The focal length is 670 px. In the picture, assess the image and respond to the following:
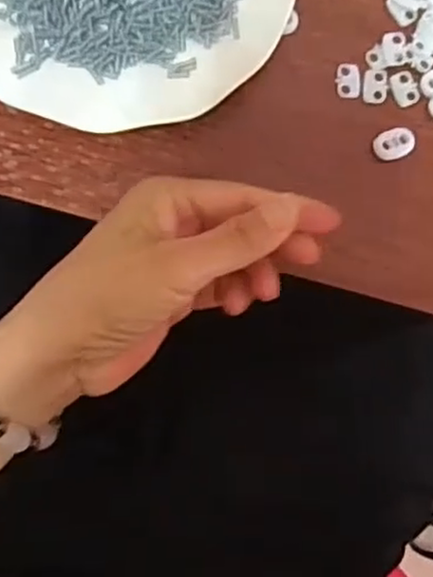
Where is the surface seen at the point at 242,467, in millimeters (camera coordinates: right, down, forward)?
(16, 104, 407)

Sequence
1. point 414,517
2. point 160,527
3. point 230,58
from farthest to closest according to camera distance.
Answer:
point 414,517 > point 160,527 > point 230,58

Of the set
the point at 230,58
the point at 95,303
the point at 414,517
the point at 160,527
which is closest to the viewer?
the point at 95,303

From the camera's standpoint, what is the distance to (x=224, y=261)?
0.906ft

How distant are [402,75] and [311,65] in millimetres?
51

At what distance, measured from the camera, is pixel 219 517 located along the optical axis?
0.40m

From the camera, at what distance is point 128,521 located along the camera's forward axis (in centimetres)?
37.8

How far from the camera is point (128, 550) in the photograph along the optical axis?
37.4cm

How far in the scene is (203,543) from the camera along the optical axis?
1.277 feet

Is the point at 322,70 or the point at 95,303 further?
the point at 322,70

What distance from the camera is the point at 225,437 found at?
0.41m

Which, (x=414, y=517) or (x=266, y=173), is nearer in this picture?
(x=266, y=173)

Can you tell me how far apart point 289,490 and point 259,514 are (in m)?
0.02

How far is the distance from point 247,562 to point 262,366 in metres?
0.11

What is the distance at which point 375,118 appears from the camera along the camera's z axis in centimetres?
35.4

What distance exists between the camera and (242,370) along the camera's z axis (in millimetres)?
413

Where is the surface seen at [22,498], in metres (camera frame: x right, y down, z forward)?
(-0.099, 0.107, 0.367)

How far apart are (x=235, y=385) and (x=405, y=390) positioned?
137 mm

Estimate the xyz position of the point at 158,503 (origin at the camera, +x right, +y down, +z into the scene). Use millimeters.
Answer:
(-31, 117, 384)

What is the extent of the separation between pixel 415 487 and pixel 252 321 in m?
0.18

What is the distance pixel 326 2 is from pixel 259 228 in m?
0.16

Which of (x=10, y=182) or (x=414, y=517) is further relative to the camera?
(x=414, y=517)

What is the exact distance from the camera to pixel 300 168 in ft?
1.14
